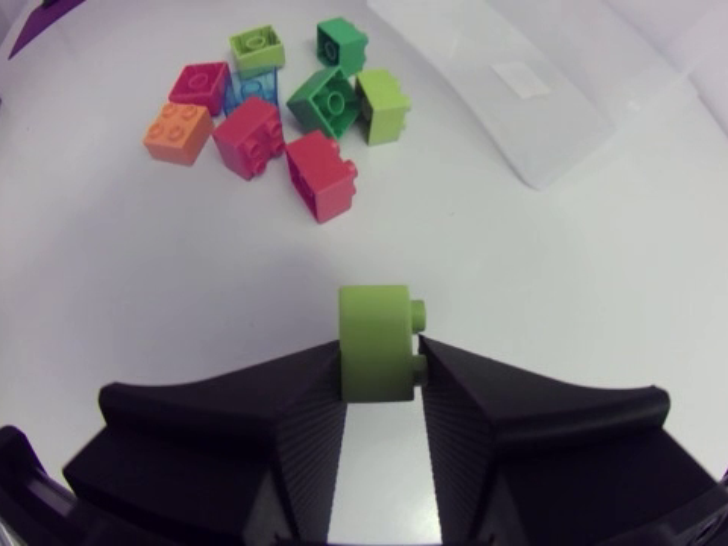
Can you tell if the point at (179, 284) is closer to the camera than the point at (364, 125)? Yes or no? yes
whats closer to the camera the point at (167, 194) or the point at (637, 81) point at (167, 194)
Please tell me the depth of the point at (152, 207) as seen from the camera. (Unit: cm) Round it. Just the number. 17
